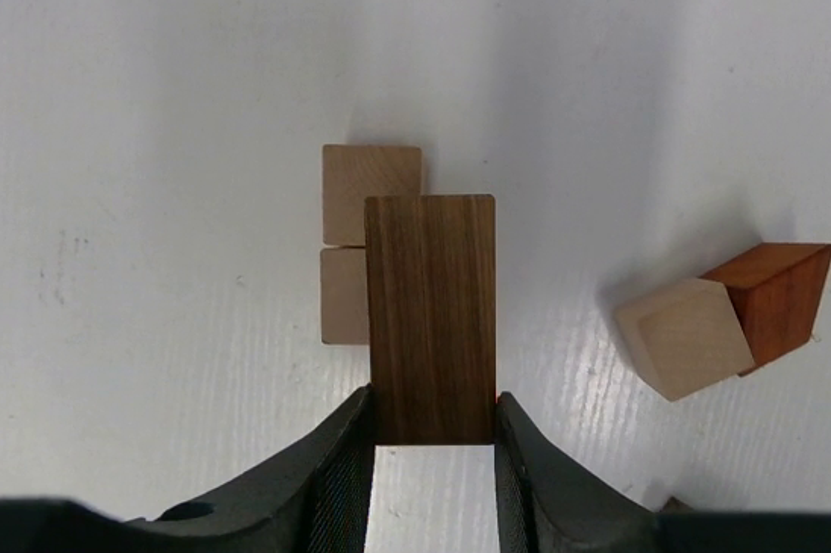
side shift to align with the light tan block at (681, 331) (cm): 7.6 right
fingertip plane to the dark brown wood block at (428, 243) (cm): 2.2
the tan cube at (344, 323) lateral offset (cm): 3.0 left
fingertip plane to the tan cube at (344, 323) (cm): 3.8
distance camera to the light tan block at (681, 331) (cm): 18.7
